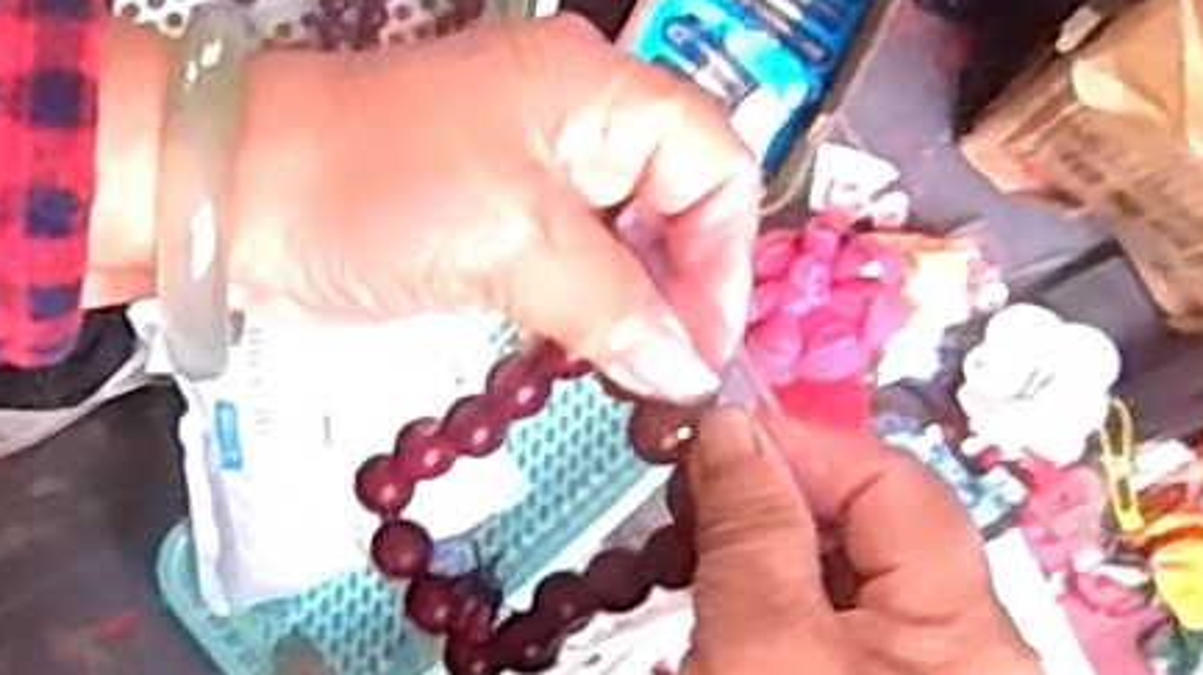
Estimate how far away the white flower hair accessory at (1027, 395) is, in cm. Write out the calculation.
Edges: (955, 385), (1116, 385)
Real size ≈ 7.9 cm
Size in pixels = 1116 - 955 = 161 px
Focal length ≈ 1650 px
Depth = focal length · real size / size in pixels = 1650 · 7.9 / 161 = 81.0 cm
